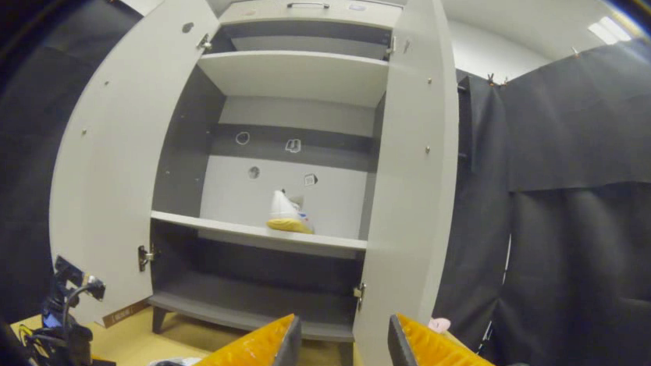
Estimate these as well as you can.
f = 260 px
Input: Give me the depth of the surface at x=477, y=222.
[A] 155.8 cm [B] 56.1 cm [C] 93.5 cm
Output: C
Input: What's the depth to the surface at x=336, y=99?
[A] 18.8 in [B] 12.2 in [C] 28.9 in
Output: C
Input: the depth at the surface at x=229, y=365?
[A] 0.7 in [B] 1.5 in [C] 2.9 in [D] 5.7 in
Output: C
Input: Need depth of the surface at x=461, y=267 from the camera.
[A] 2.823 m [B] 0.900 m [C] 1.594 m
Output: B
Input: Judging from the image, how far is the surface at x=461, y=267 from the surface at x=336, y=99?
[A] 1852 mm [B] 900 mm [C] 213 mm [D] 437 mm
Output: B
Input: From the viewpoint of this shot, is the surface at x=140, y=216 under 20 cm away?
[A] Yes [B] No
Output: B
